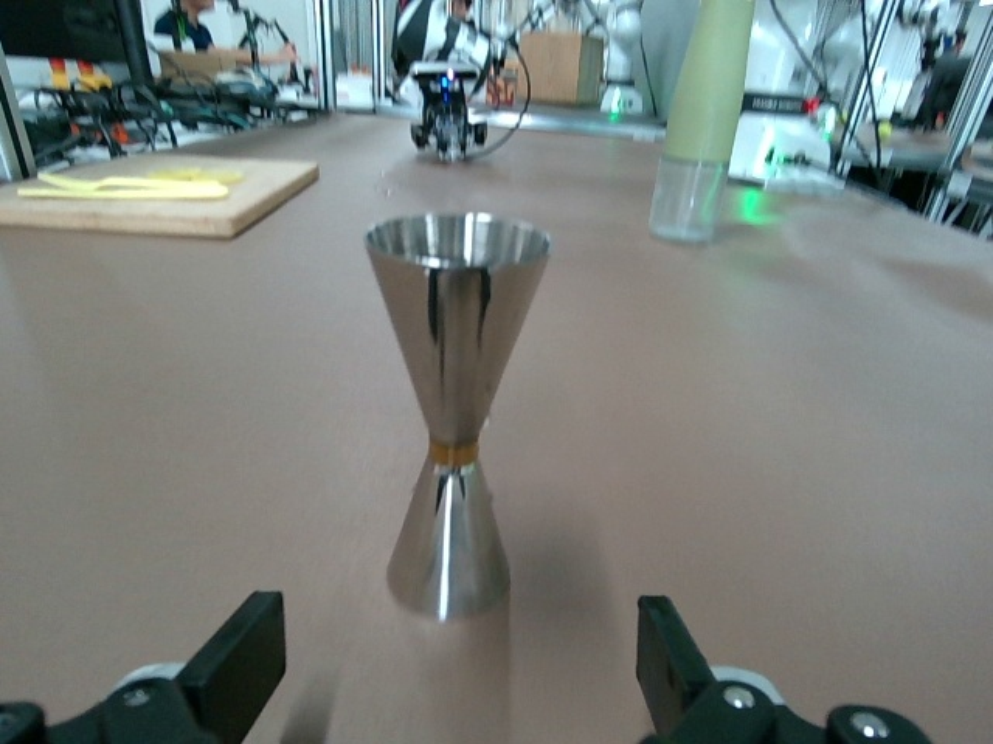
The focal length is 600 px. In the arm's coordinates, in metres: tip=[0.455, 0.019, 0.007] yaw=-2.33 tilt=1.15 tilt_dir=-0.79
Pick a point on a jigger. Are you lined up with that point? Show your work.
Jigger: at (452, 450)
Going straight down, the gripper lands at: (462, 650)
Error right in the picture: about -0.006 m
Error up in the picture: about 0.026 m
Picture right, in the arm's axes = (cos(yaw), sin(yaw)) = (cos(-2.33), sin(-2.33)) = (-0.688, -0.725)
Picture up, in the arm's axes = (-sin(yaw), cos(yaw)) = (0.725, -0.688)
Move = error right * picture right + error up * picture up = -0.006 * (-0.688, -0.725) + 0.026 * (0.725, -0.688) = (0.023, -0.014) m
New position = tip + move = (0.455, 0.019) + (0.023, -0.014) = (0.478, 0.005) m
Distance to move = sqrt(0.023^2 + (-0.014)^2) = 0.027 m
Lined up (within 0.02 m)? 0.027 >= 0.02, so no
